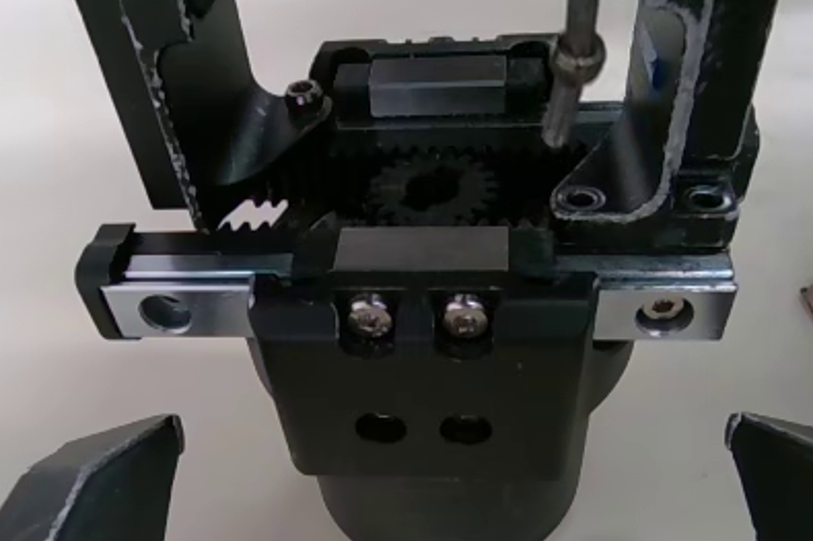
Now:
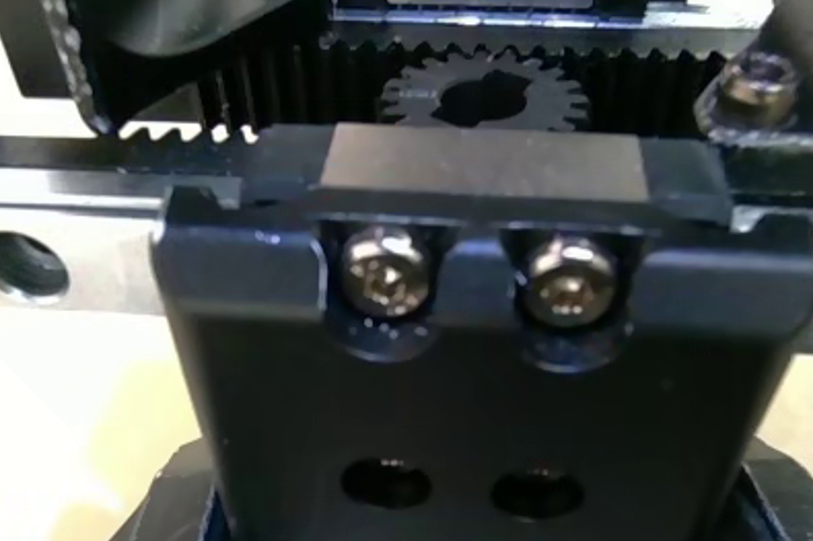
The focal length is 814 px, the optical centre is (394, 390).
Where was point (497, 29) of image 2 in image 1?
[443, 132]
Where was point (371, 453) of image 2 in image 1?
[370, 411]
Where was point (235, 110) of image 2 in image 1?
[277, 196]
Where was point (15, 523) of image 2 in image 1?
hidden
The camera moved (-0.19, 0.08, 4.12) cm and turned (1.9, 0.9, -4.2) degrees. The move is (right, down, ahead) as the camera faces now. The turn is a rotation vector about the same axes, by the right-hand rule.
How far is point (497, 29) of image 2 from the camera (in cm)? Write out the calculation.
In image 1: (443, 132)
Lens distortion: small
With the camera's turn undone = (443, 132) rotated by (-1.9, -0.9, 4.2) degrees = (447, 165)
Shift in y = 165 − 29 = 136 px
Pixels from centre = 165 − 390 = -225 px
Depth = (focal length × move down − pixels from centre × move ahead) ÷ shift = (814 × 0.08 − (-225) × 4.12) ÷ 136 = (65.12 − (-927)) ÷ 136 = 992.12 ÷ 136 = 7.3 cm
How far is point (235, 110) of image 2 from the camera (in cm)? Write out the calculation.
In image 1: (277, 196)
Lens distortion: small
With the camera's turn undone = (277, 196) rotated by (-1.9, -0.9, 4.2) degrees = (278, 215)
Shift in y = 215 − 110 = 105 px
Pixels from centre = 215 − 390 = -175 px
Depth = (focal length × move down − pixels from centre × move ahead) ÷ shift = (814 × 0.08 − (-175) × 4.12) ÷ 105 = (65.12 − (-721)) ÷ 105 = 786.12 ÷ 105 = 7.5 cm
